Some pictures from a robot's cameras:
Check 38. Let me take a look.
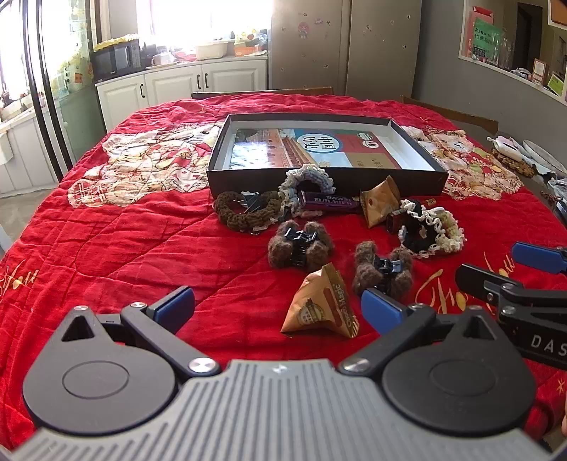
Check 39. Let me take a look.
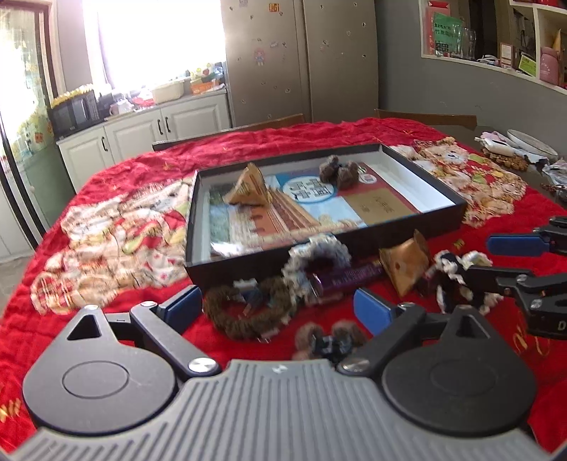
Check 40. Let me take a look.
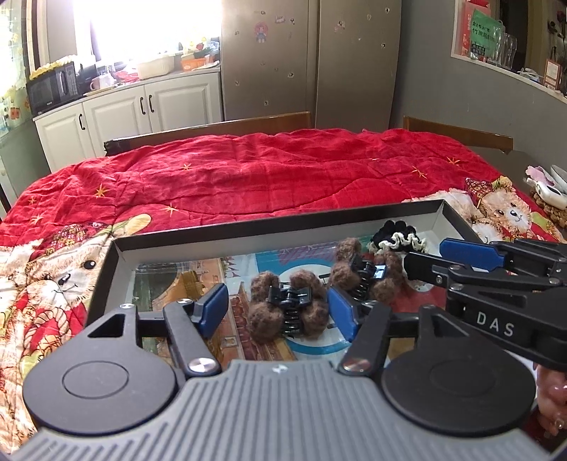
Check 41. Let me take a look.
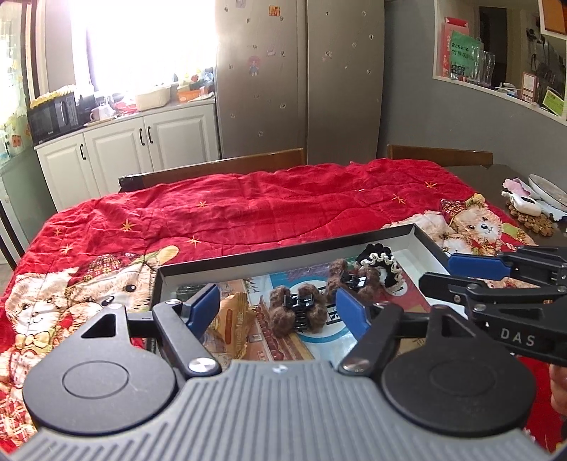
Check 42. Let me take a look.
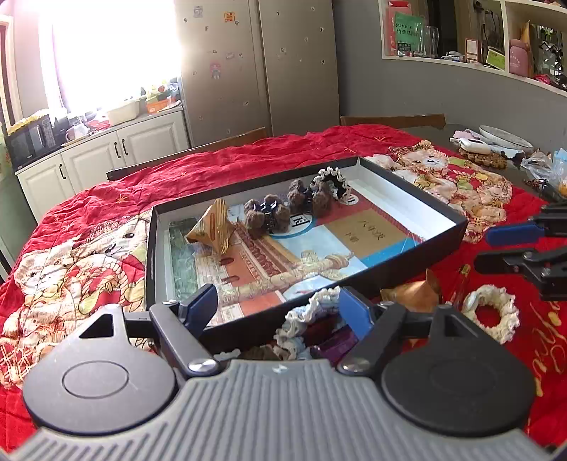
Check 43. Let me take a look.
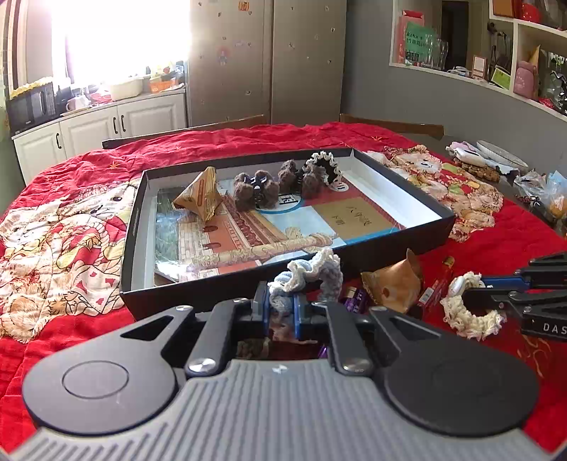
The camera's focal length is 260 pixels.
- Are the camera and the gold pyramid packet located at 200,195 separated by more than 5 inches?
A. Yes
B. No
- A
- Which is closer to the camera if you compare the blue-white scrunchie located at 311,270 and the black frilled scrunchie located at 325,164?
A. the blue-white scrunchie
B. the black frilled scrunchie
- A
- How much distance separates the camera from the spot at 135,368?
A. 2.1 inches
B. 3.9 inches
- A
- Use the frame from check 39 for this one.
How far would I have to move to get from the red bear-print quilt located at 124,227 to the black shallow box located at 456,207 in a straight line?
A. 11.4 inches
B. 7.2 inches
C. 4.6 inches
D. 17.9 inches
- D
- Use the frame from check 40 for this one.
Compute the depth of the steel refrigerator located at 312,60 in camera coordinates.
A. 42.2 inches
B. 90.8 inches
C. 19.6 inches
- A
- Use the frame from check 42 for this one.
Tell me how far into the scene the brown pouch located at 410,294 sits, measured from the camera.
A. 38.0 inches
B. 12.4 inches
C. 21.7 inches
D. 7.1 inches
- D
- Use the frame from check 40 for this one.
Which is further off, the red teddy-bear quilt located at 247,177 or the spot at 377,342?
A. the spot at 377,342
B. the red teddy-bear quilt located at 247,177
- B
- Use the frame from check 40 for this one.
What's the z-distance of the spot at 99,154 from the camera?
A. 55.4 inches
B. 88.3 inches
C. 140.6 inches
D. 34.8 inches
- A
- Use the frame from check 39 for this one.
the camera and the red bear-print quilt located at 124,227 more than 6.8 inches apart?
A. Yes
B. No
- A
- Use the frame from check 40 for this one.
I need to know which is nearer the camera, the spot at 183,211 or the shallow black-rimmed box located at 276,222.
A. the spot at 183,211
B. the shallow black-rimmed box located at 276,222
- B
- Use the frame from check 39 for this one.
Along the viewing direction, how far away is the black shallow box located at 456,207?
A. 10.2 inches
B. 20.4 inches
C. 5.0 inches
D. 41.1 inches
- A
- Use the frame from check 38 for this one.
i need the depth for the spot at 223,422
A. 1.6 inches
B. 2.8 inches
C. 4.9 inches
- A
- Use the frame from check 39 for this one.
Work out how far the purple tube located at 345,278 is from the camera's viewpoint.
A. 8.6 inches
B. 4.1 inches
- A
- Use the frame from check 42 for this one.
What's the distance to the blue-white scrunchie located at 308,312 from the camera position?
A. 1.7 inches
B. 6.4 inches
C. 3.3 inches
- B
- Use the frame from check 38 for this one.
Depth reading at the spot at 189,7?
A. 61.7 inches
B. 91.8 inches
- A
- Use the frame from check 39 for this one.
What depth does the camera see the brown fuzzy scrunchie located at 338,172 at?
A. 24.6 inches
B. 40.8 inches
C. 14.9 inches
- C
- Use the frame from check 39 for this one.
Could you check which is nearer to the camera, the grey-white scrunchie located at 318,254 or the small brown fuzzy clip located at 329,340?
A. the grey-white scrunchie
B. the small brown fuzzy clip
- B
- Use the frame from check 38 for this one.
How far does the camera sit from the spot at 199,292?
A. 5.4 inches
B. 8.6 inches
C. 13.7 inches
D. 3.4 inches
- B
